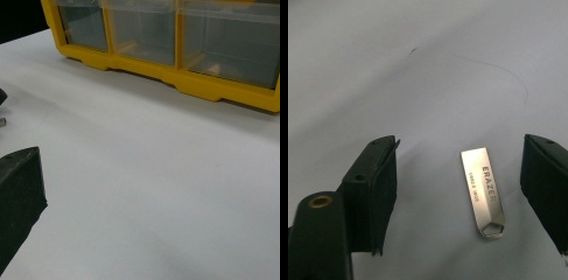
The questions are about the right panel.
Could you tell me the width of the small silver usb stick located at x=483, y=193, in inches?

0.5

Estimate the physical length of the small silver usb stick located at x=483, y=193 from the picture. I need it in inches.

1.5

